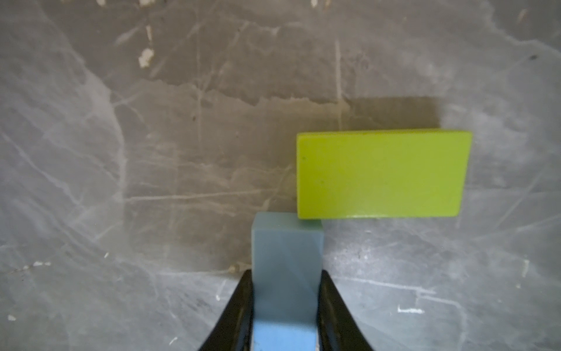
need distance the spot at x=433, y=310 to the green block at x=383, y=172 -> 85 mm
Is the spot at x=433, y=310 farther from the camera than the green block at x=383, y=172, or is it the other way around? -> the spot at x=433, y=310
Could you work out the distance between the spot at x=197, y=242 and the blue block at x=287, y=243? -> 49 mm
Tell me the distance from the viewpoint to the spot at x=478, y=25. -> 73 mm
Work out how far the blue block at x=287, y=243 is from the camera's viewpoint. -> 76 mm
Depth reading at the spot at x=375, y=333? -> 106 mm
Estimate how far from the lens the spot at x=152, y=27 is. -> 77 mm
